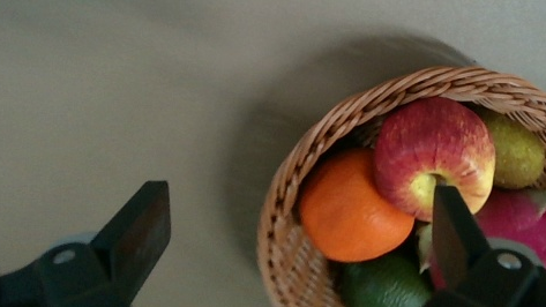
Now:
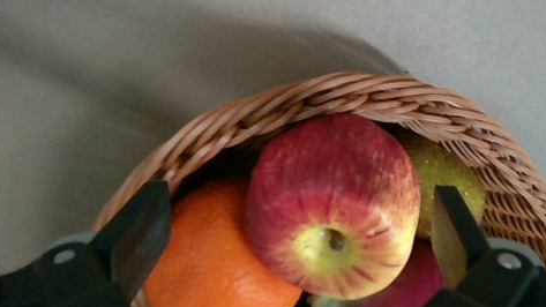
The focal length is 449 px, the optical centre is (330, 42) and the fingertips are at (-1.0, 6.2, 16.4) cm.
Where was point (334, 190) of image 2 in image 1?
[437, 147]
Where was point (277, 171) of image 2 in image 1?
[397, 137]
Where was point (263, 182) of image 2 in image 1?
[388, 146]
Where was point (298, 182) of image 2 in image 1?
[412, 144]
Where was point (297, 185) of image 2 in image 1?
[412, 145]
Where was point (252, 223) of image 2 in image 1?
[382, 173]
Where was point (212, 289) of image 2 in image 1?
[356, 220]
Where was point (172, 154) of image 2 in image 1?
[321, 132]
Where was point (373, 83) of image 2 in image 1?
[454, 74]
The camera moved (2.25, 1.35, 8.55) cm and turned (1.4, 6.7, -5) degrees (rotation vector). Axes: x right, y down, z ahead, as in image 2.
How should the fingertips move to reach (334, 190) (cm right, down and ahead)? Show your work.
Same point in image 1: (437, 147)
Lens distortion: small
Corrected for the turn = (437, 147) rotated by (-1.4, -6.7, 5) degrees = (374, 163)
Disparity in x = 374 - 334 = 40 px
Pixels from centre = 374 - 330 = 44 px
Depth = (focal length · move right - pixels from centre · move ahead) / disparity = (449 · 2.25 - 44 · 8.55) / 40 = (1010.25 - 376.2) / 40 = 634.05 / 40 = 15.9 cm
Right of the camera = (x - centre x) · depth / focal length = (334 - 330) · 15.9 / 449 = 0.1 cm
Down from the camera = (y - centre y) · depth / focal length = (190 - 42) · 15.9 / 449 = 5.2 cm
From the fingertips = (right, down, depth) - fingertips = (0.1, 5.2, 15.9) - (-1.0, 6.2, 16.4) = (1.1, -1.0, -0.5) cm
Between the fingers? yes
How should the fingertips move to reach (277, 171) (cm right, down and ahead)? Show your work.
Same point in image 1: (397, 137)
Lens distortion: small
Corrected for the turn = (397, 137) rotated by (-1.4, -6.7, 5) degrees = (335, 151)
Disparity in x = 335 - 277 = 58 px
Pixels from centre = 335 - 330 = 5 px
Depth = (focal length · move right - pixels from centre · move ahead) / disparity = (449 · 2.25 - 5 · 8.55) / 58 = (1010.25 - 42.75) / 58 = 967.5 / 58 = 16.7 cm
Right of the camera = (x - centre x) · depth / focal length = (277 - 330) · 16.7 / 449 = -2.0 cm
Down from the camera = (y - centre y) · depth / focal length = (171 - 42) · 16.7 / 449 = 4.8 cm
From the fingertips = (right, down, depth) - fingertips = (-2.0, 4.8, 16.7) - (-1.0, 6.2, 16.4) = (-1.0, -1.4, 0.3) cm
Between the fingers? maybe
